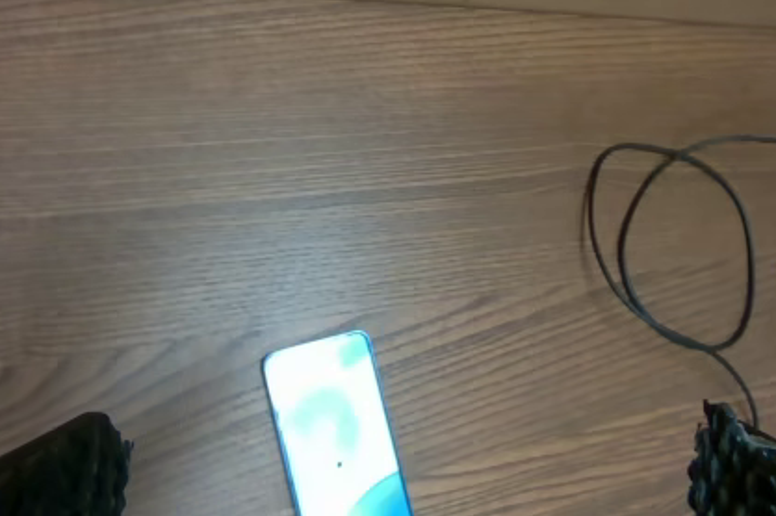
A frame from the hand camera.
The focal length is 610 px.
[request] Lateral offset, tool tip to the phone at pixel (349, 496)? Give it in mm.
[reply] Left: 44mm
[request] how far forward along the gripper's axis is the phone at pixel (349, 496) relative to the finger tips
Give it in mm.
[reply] 214mm
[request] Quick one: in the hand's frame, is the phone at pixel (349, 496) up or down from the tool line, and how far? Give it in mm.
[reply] Down: 266mm
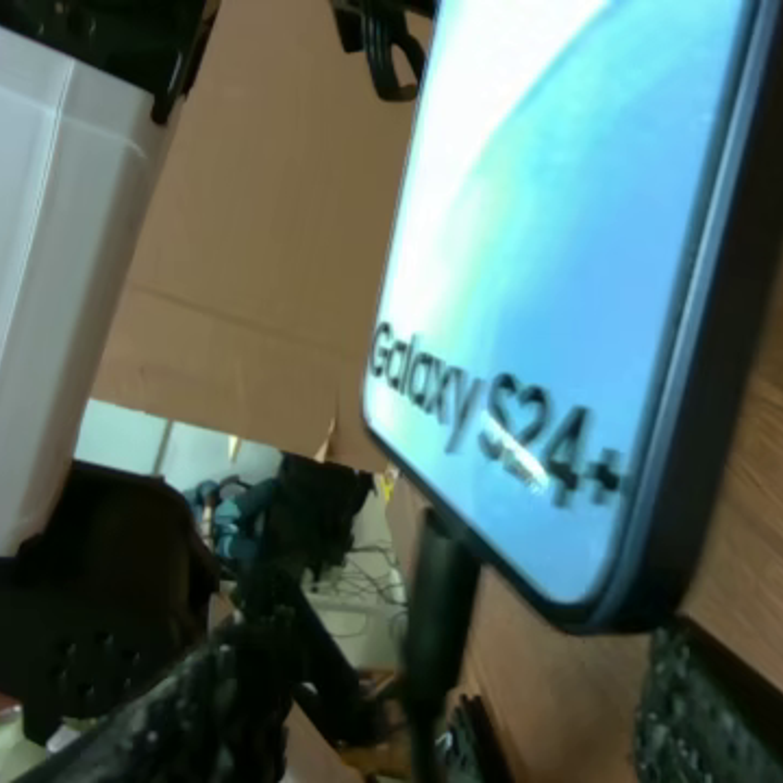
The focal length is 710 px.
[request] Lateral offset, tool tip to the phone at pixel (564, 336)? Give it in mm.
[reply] Right: 8mm
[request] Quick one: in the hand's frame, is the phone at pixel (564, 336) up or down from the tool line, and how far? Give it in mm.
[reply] Up: 49mm
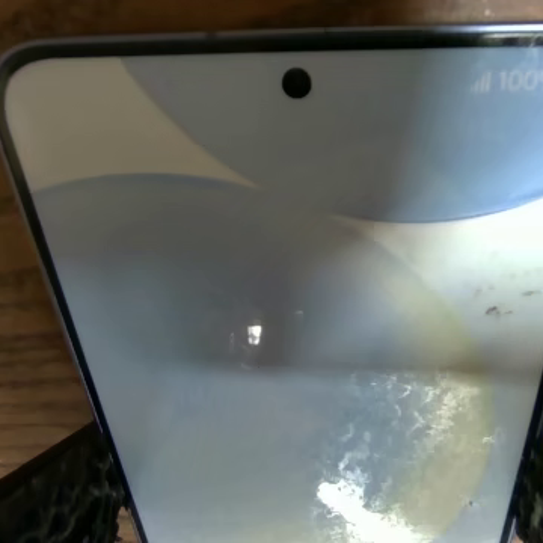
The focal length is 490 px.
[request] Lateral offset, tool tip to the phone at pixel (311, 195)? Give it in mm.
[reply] Left: 1mm
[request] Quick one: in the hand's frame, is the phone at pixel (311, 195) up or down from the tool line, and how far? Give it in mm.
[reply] Up: 52mm
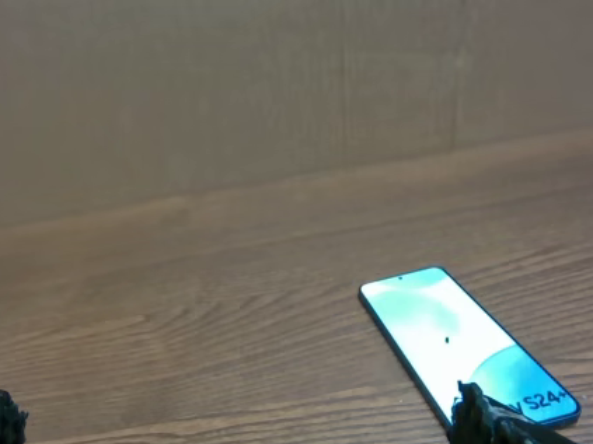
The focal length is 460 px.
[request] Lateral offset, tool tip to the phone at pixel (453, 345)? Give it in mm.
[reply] Right: 144mm
